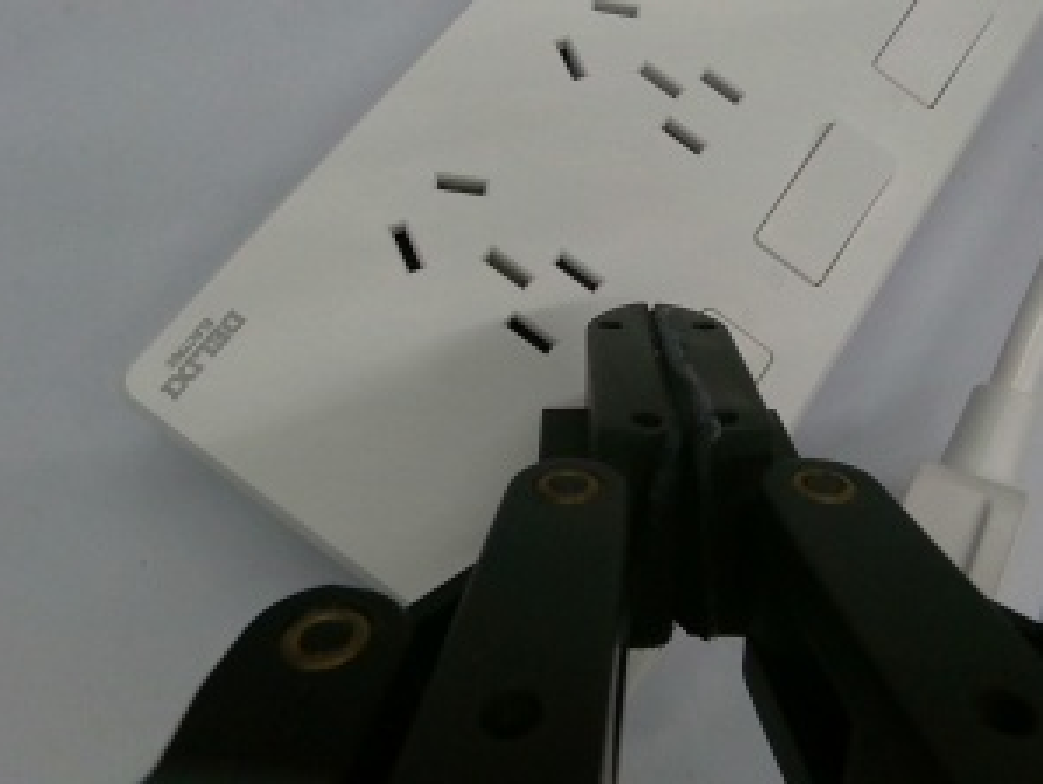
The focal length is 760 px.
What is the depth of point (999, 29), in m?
0.15
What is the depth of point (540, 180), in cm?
12.4
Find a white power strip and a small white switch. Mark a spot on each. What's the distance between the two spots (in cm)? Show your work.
White power strip: at (673, 131), depth: about 13.0 cm
Small white switch: at (946, 22), depth: about 14.4 cm
Offset across the image: about 6.0 cm
Depth offset = 14.4 - 13.0 = 1.4 cm
Total distance = sqrt(offset across the image^2 + depth offset^2) = sqrt(6.0^2 + 1.4^2) = 6.2 cm
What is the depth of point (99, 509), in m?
0.12
